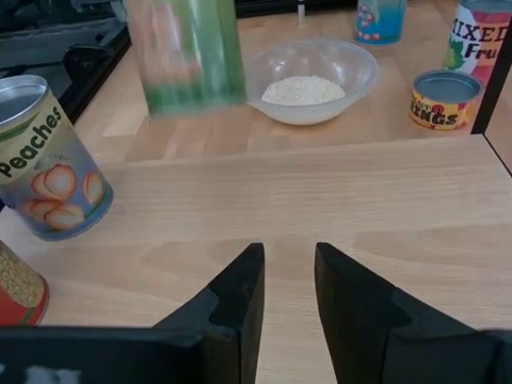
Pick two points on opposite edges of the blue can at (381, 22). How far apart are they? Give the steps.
True span ≈ 6.3 cm
Opposite edges: (356, 22), (402, 22)
Span in pixels = 402 - 356 = 46 px
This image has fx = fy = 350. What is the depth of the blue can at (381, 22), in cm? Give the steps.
Distance from the camera = focal length × true span / span in pixels = 350 × 6.3 / 46 = 47.9 cm
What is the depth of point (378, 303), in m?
0.067
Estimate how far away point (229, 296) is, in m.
0.070
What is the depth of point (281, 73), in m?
0.434
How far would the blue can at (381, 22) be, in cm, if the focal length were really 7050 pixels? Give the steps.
Distance from the camera = focal length × true span / span in pixels = 7050 × 6.3 / 46 = 965.5 cm
